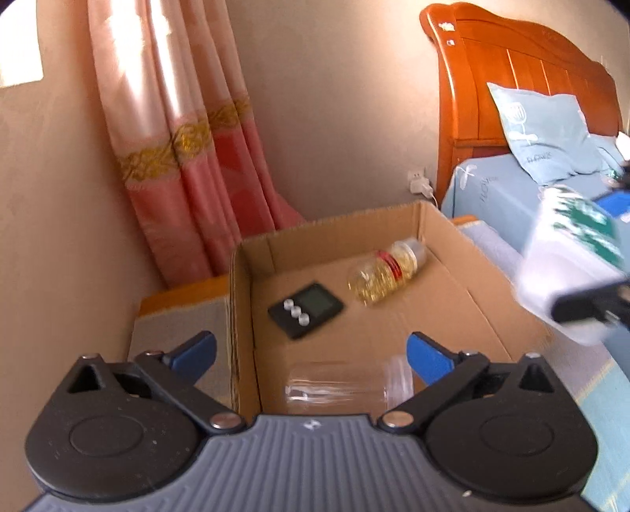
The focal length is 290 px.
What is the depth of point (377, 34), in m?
0.775
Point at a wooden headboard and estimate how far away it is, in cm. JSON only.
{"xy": [512, 79], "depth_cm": 78.5}
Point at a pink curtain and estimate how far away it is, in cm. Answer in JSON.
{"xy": [185, 158], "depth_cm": 38.9}
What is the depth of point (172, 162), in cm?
38.4
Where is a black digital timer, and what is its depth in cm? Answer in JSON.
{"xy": [306, 309], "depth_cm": 31.2}
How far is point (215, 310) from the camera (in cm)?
35.7
